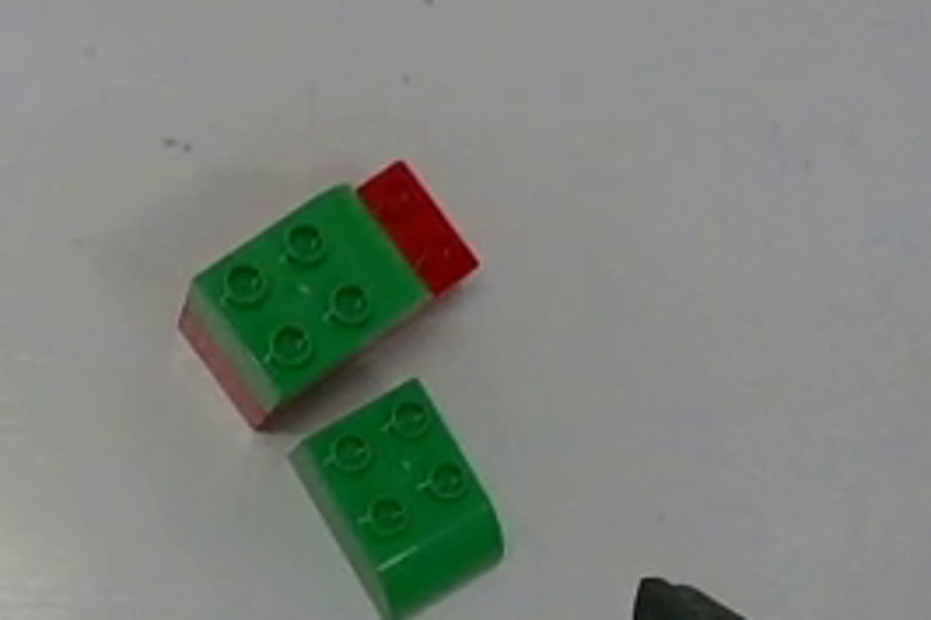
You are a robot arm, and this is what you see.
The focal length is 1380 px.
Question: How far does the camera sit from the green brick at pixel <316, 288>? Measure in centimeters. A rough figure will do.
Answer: ~29 centimeters

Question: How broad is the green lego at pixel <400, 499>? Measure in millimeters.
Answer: ~33 millimeters

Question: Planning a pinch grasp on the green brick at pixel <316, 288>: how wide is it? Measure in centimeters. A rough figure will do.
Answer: ~3 centimeters

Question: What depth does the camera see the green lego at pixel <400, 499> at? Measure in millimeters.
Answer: ~304 millimeters

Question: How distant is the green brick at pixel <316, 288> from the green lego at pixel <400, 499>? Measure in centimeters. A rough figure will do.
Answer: ~5 centimeters

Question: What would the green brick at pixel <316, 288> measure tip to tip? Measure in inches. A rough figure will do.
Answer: ~2 inches

